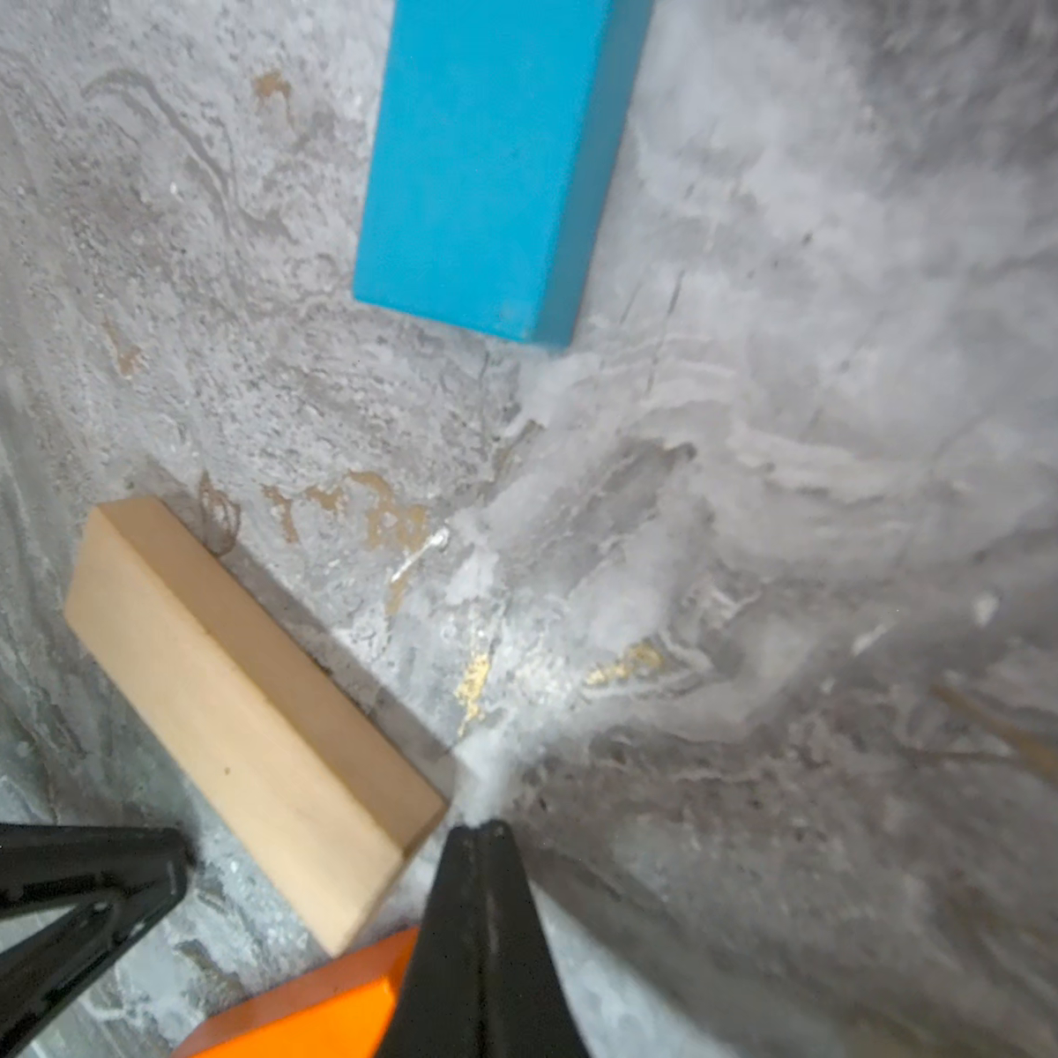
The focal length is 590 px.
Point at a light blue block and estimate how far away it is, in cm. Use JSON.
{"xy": [508, 85], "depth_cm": 6.9}
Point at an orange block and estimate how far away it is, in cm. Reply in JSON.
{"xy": [325, 1016], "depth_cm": 11.2}
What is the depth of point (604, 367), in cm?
8.3
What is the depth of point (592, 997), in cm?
9.8
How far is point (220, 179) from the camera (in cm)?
11.0
